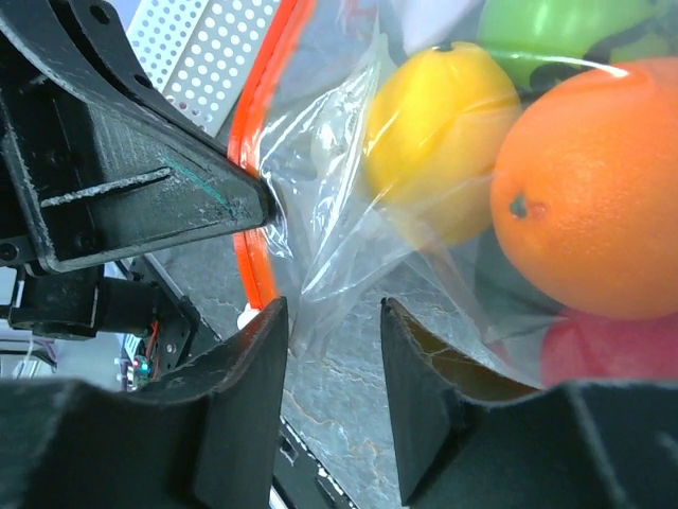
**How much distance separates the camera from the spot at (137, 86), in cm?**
14.7 centimeters

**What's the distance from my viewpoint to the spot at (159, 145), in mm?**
130 millimeters

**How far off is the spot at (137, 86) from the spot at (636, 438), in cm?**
16.7 centimeters

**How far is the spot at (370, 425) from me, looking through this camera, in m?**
0.277 meters

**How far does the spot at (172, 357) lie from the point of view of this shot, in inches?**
17.6 inches

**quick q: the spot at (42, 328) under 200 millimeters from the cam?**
no

